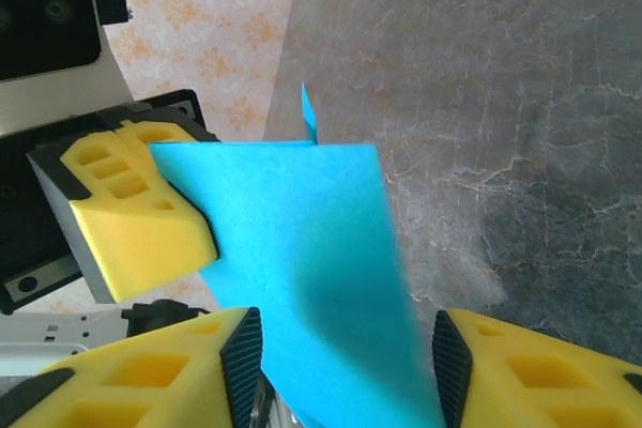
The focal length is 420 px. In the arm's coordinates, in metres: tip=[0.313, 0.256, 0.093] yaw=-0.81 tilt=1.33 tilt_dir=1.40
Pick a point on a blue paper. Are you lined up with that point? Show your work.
Blue paper: pixel (301, 216)
Where the gripper would land if lowered straight down: (348, 327)
Error right in the picture ≈ 0.017 m, after correcting for the viewing angle (in raw pixels, the point is left of the landing spot)
Error up in the picture ≈ 0.018 m
Picture right, in the arm's axes = (cos(yaw), sin(yaw)) = (cos(-0.81), sin(-0.81)) = (0.689, -0.724)
Picture up, in the arm's axes = (-sin(yaw), cos(yaw)) = (0.724, 0.689)
Move = error right * picture right + error up * picture up = 0.017 * (0.689, -0.724) + 0.018 * (0.724, 0.689) = (0.025, 0.000) m
Goal = tip + move = (0.313, 0.256) + (0.025, 0.000) = (0.338, 0.256) m
Distance to move = sqrt(0.025^2 + 0.000^2) = 0.025 m
Lined up (within 0.02 m)? 0.025 >= 0.02, so no
